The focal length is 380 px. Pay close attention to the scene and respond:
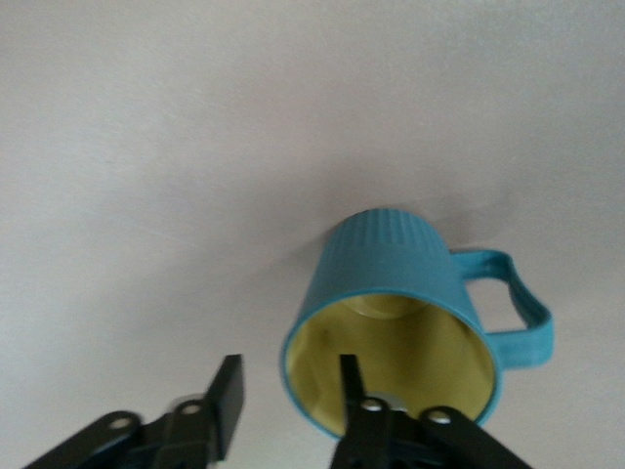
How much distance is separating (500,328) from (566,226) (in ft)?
0.25

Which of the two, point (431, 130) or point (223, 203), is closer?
point (431, 130)

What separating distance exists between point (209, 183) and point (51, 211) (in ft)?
0.40

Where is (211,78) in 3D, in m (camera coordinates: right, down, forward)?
(-0.057, -0.086, 0.207)

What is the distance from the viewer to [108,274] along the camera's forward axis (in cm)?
27.2

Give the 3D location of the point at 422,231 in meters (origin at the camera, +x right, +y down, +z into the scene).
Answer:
(0.058, -0.003, 0.204)

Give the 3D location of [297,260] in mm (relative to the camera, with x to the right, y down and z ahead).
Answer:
(-11, 15, 241)

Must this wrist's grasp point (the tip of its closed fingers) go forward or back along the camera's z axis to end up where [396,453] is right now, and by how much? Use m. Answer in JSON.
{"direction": "back", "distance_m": 0.060}

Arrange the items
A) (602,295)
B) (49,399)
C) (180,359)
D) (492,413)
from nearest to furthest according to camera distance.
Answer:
(602,295), (492,413), (180,359), (49,399)

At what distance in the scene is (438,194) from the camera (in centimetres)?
21.2

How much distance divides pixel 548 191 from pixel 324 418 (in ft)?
0.55

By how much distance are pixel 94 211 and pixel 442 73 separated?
0.759 feet

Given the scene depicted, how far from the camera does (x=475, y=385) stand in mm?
160

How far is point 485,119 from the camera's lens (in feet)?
0.64

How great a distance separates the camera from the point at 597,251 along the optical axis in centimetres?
21.0

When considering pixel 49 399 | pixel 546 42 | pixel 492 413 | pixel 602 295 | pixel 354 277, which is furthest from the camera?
pixel 49 399

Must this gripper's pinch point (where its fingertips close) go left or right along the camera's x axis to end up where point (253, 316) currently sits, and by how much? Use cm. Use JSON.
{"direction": "left", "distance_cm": 3.2}

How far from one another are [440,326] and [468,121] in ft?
0.36

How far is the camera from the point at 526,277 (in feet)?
0.73

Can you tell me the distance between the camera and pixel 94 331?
0.977 feet

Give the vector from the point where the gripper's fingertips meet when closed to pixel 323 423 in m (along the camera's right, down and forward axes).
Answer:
(0.015, 0.025, 0.007)

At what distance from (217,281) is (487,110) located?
0.19 m

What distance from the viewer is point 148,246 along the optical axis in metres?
0.26

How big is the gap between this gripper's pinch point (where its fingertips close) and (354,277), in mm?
51

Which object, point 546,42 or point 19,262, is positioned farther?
point 19,262

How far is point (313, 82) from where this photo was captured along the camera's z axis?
0.20m

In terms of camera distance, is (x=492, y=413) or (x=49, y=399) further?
(x=49, y=399)
